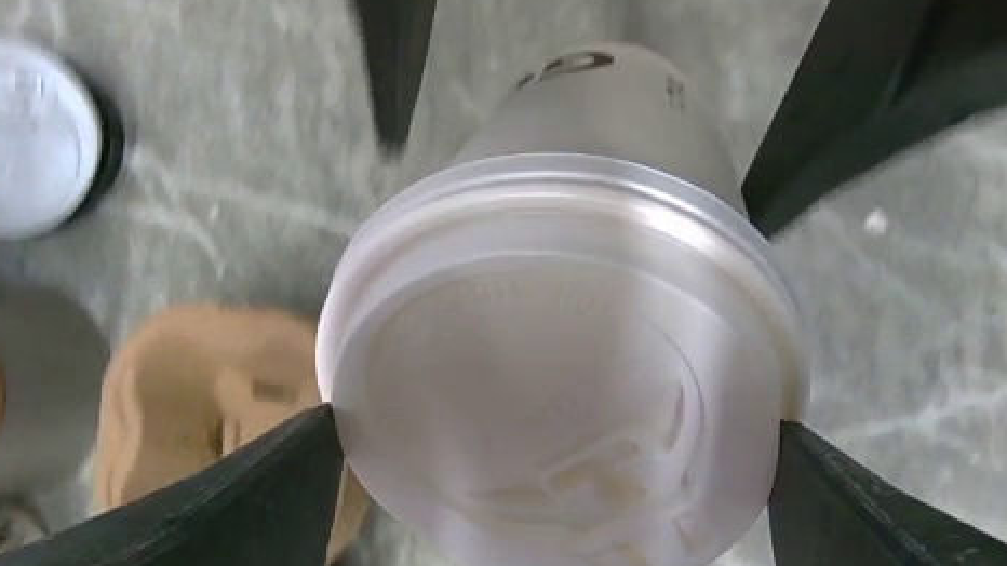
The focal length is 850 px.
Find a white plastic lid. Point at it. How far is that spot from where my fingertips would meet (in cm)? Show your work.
Where the fingertips would meet: at (557, 438), depth ≈ 14.9 cm
White plastic lid: at (1, 122), depth ≈ 41.3 cm
Ahead = object depth - fingertip depth = 41.3 - 14.9 = 26.4 cm
Right of the fingertips ≈ -28.6 cm
Down from the fingertips ≈ -12.4 cm
Distance = √(ahead² + right² + down²) = √(26.4² + (-28.6)² + (-12.4)²) = 40.8 cm
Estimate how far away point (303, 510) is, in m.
0.125
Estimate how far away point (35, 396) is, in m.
0.365
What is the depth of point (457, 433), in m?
0.146
